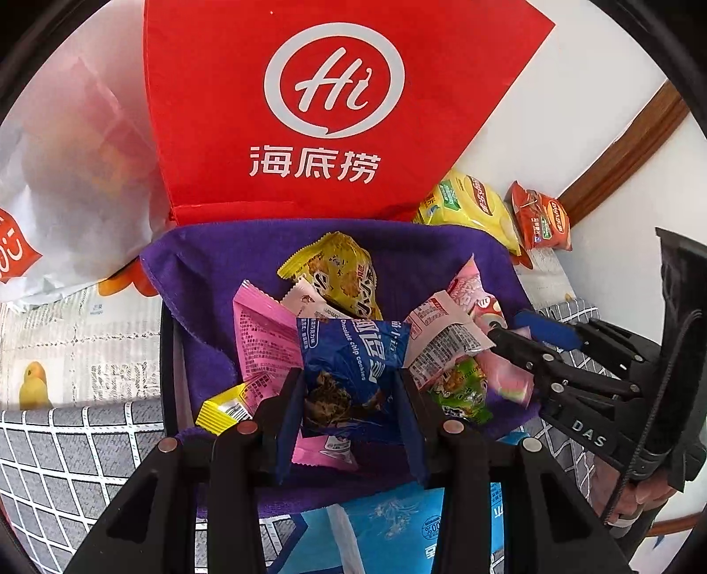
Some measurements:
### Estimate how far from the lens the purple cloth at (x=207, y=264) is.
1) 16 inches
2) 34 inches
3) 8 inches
3)

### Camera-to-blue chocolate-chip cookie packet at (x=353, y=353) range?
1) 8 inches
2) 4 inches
2)

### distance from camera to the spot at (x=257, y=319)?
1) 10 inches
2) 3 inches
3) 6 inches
3)

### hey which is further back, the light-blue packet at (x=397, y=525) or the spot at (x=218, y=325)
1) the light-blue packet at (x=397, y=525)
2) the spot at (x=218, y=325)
2)

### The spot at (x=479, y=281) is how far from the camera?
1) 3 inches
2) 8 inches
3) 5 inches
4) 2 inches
2)

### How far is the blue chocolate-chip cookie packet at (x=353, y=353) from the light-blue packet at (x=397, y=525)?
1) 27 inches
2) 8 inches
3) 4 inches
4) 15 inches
3)

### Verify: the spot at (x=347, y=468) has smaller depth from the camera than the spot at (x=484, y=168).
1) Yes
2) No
1)

